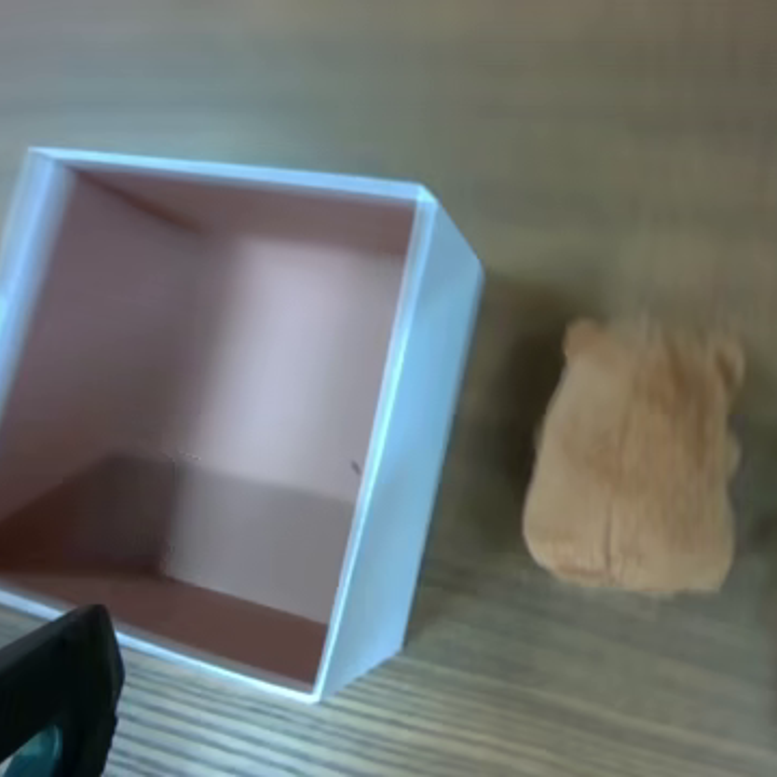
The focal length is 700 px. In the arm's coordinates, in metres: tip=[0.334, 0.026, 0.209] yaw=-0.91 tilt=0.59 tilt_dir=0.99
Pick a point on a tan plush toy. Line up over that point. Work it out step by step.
Tan plush toy: at (629, 508)
Going straight down, the gripper lands at: (569, 539)
Gap right in the picture: about 0.022 m
Gap up in the picture: about 0.012 m
Picture right, in the arm's axes = (cos(yaw), sin(yaw)) = (cos(-0.91), sin(-0.91)) = (0.614, -0.790)
Picture up, in the arm's axes = (-sin(yaw), cos(yaw)) = (0.790, 0.614)
Move = gap right * picture right + gap up * picture up = 0.022 * (0.614, -0.790) + 0.012 * (0.790, 0.614) = (0.023, -0.010) m
New position = tip + move = (0.334, 0.026) + (0.023, -0.010) = (0.357, 0.016) m
Length of the move = sqrt(0.023^2 + (-0.010)^2) = 0.025 m
Lined up to begin with (within 0.02 m)? 0.025 >= 0.02, so no
